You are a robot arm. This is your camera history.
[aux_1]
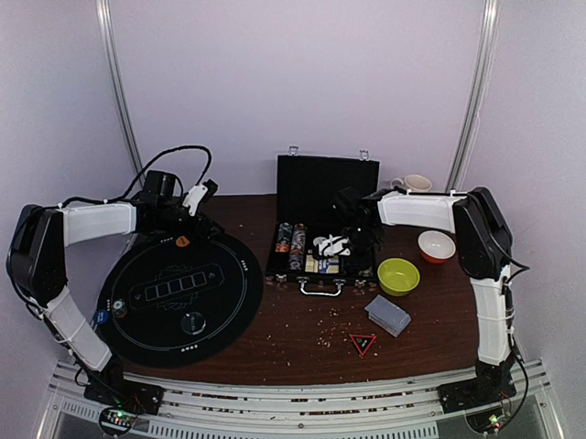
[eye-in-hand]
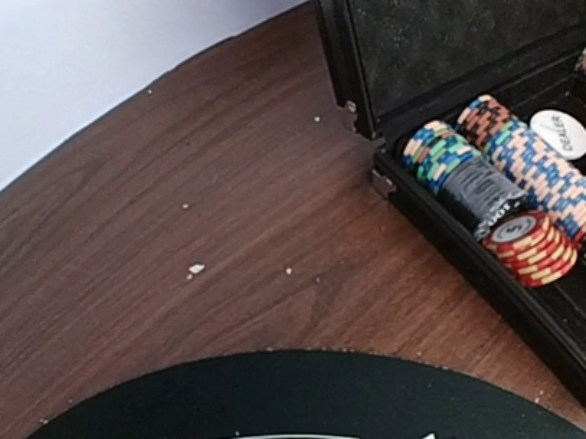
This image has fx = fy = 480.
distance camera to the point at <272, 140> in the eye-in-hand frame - 334 mm
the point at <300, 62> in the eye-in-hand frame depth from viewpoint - 383 mm
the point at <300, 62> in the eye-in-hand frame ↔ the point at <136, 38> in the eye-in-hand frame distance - 135 mm
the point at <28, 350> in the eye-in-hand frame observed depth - 261 mm
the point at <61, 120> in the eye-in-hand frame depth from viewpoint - 359 mm
